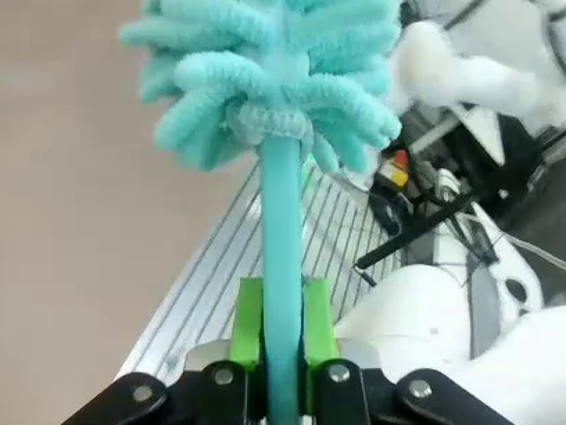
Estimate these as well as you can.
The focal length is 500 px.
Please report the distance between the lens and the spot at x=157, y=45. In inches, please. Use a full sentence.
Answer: The camera is separated from the spot at x=157, y=45 by 4.6 inches.
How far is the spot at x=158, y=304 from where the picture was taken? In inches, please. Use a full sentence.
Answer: Measured from the camera, the spot at x=158, y=304 is 21.4 inches away.
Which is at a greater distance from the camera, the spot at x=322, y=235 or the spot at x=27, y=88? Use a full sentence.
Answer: For the spot at x=322, y=235 versus the spot at x=27, y=88, the deeper object is the spot at x=322, y=235.
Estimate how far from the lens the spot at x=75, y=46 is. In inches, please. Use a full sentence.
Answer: The spot at x=75, y=46 lies at roughly 25.2 inches from the camera.
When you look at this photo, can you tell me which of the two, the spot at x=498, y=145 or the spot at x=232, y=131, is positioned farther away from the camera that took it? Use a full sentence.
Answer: In terms of distance to the camera, between the spot at x=498, y=145 and the spot at x=232, y=131 the larger belongs to the spot at x=498, y=145.
